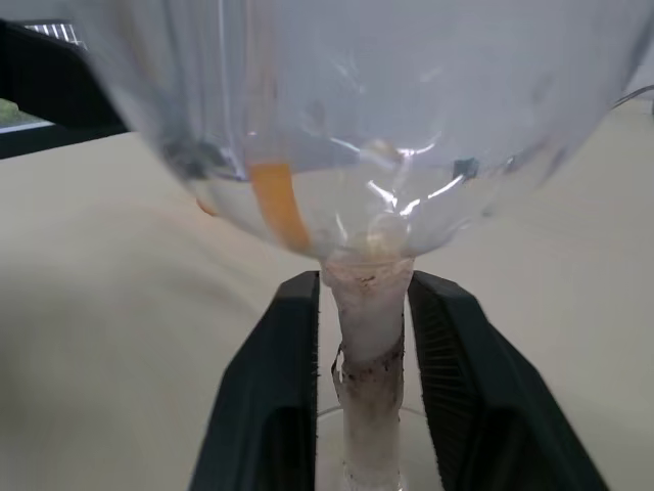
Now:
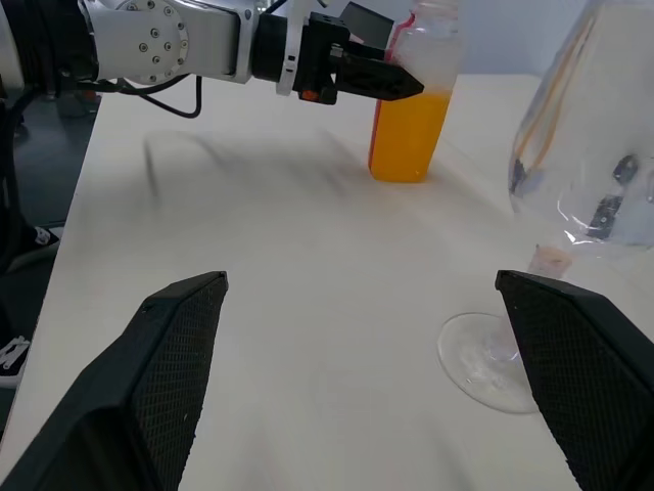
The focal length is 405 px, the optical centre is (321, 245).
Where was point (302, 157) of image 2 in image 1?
[126, 214]
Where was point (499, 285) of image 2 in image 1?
on the gripper
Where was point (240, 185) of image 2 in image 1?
[26, 272]
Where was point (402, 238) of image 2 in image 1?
[256, 268]
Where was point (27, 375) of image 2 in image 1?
out of view
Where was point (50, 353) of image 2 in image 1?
out of view
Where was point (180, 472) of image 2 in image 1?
on the gripper
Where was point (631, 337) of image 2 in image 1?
on the gripper
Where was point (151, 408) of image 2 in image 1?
on the gripper
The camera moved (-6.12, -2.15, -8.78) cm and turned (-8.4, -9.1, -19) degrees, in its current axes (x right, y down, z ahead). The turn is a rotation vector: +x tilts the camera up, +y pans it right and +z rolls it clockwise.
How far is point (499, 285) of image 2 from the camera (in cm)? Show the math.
In image 1: it moves with the camera, so can't triangulate
Depth ≈ 10.3 cm
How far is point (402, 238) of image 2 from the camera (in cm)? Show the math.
In image 1: (256, 268)
Lens distortion: small
Without the rotation = (256, 268) rotated by (8.4, 9.1, 19) degrees = (326, 198)
Shift in x = 326 - 402 = -76 px
Pixels from centre = 326 - 321 = 5 px
Depth = (focal length · move right - pixels from centre · move ahead) / shift = (405 · (-6.12) - 5 · (-8.78)) / (-76) = (-2478.6 - (-43.9)) / (-76) = -2434.7 / (-76) = 32.0 cm
